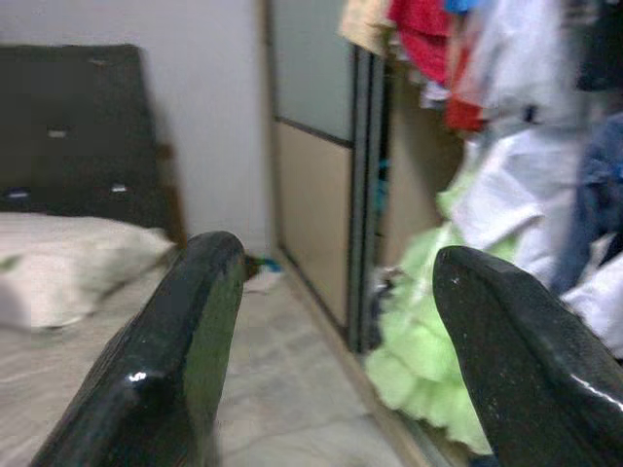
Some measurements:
Distance from camera: which is greater, the point at x=393, y=159 or the point at x=370, y=28?
Answer:
the point at x=393, y=159
which one is more distant the open closet seen at x=365, y=185 or the point at x=538, y=207
Answer:
the open closet seen at x=365, y=185
distance the point at x=469, y=288 and the open closet seen at x=365, y=185
Answer:
91.6cm
Which is the more distant of the point at x=495, y=143 and the point at x=153, y=330?
Answer:
the point at x=495, y=143
How distant is the point at x=393, y=159 from the point at x=14, y=215?
Answer:
93.5cm
Which object lies further away from the lens, the point at x=14, y=215 or the point at x=469, y=288?
Answer:
the point at x=14, y=215
